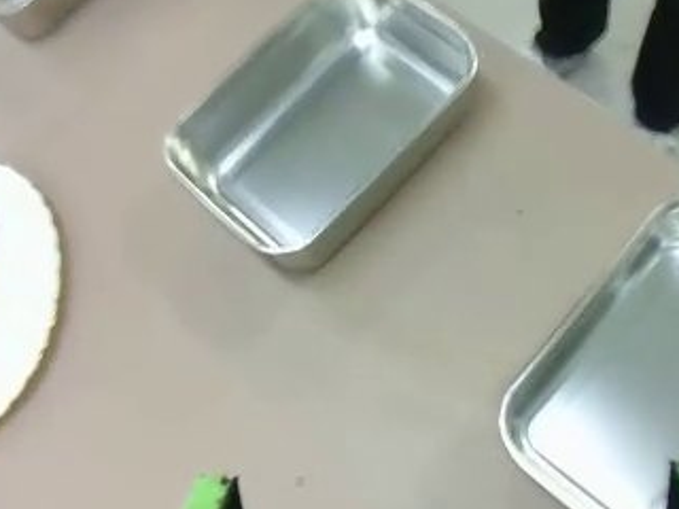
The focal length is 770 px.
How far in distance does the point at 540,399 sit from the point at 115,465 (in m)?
0.265

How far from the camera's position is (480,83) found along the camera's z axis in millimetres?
501

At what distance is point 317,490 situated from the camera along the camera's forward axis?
1.415 feet

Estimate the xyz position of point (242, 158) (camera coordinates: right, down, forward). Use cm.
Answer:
(-6.6, -6.5, 51.4)

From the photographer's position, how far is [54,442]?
47.7 cm

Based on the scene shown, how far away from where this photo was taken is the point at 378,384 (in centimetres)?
44.6

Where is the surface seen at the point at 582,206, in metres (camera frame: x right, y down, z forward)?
(0.149, -0.030, 0.456)

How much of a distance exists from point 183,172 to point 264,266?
0.079 metres

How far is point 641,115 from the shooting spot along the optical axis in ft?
4.310

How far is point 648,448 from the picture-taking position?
399mm

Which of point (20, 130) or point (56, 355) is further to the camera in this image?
point (20, 130)

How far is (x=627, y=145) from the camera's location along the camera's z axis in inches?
18.24

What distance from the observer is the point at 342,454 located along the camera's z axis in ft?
1.429

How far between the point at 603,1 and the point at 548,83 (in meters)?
0.929

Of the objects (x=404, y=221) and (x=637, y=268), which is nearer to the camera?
(x=637, y=268)

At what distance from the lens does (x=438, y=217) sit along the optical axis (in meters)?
0.475

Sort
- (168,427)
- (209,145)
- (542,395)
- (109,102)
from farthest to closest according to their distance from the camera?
(109,102) → (209,145) → (168,427) → (542,395)

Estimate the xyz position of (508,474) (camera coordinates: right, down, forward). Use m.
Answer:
(0.093, 0.123, 0.411)

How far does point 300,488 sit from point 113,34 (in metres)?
0.386

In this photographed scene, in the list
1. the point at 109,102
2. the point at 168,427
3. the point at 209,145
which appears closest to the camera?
the point at 168,427

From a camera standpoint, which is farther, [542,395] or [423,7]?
[423,7]

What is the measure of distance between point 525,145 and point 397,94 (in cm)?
9.2

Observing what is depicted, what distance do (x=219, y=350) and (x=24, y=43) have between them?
0.342 m
